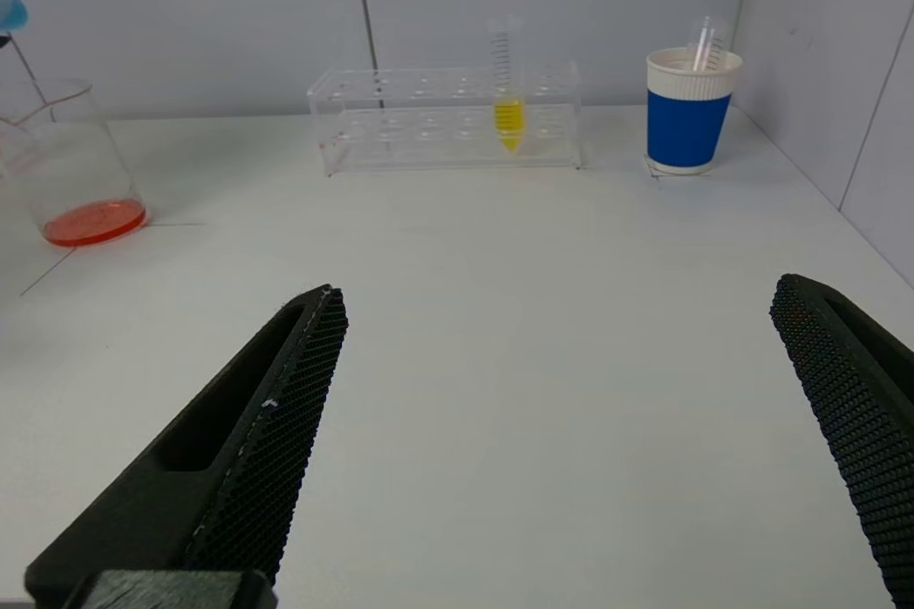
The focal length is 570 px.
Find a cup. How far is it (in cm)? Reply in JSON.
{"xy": [687, 92], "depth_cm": 45.1}
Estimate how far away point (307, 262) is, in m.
0.401
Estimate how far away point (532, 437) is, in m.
0.270
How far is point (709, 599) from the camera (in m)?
0.206
